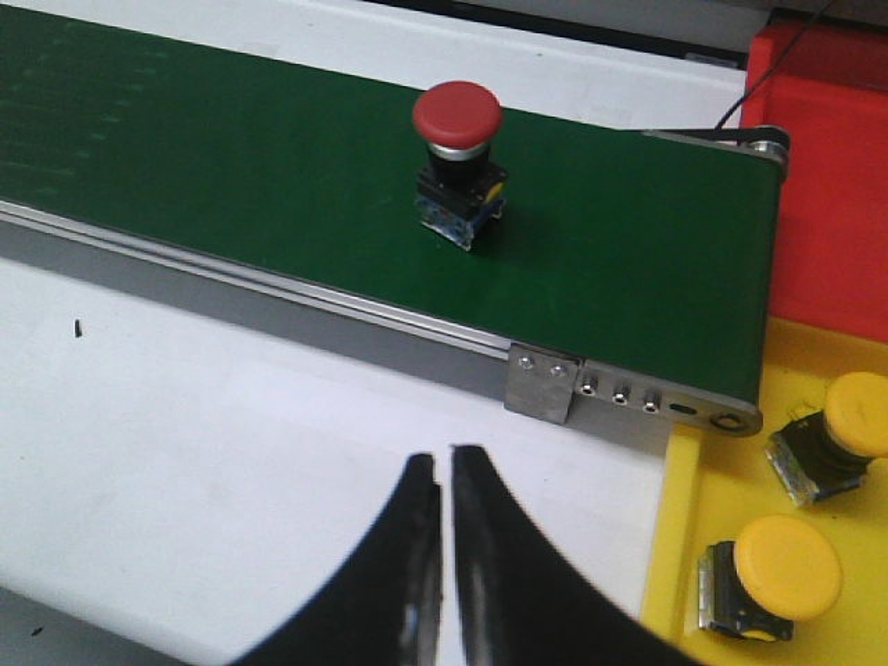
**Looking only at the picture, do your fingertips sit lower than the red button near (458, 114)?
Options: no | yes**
yes

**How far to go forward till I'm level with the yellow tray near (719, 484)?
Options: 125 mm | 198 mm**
198 mm

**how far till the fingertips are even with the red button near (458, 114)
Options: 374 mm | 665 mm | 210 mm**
210 mm

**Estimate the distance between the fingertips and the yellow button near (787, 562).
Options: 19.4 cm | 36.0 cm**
19.4 cm

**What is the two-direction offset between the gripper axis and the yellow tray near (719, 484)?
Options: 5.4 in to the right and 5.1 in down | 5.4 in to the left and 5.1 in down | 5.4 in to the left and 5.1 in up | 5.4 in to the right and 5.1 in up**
5.4 in to the right and 5.1 in down

